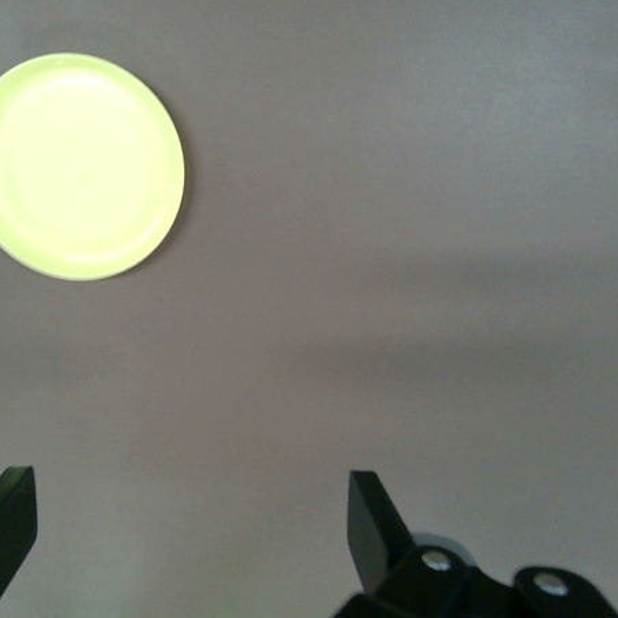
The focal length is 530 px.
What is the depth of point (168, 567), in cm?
57.4
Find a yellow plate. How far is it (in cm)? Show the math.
Position in the image: (74, 154)
Edges: (73, 54), (73, 279)
Size in pixels = 279 − 54 = 225 px
True size ≈ 18.8 cm
Distance from the camera = focal length × true size / size in pixels = 530 × 18.8 / 225 = 44.3 cm
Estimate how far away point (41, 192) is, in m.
0.462
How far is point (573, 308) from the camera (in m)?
0.498
